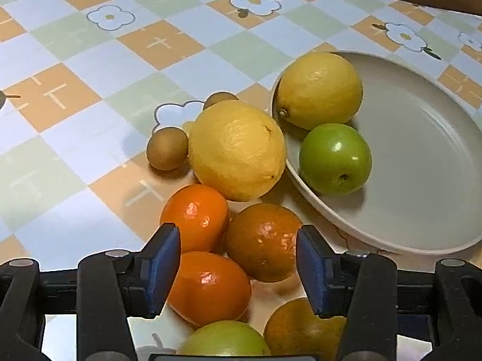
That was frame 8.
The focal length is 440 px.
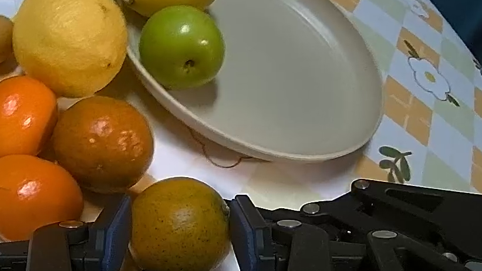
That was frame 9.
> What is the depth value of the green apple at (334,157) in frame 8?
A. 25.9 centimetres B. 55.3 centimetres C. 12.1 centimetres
A
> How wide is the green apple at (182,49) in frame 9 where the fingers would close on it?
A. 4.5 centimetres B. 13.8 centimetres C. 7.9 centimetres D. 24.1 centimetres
A
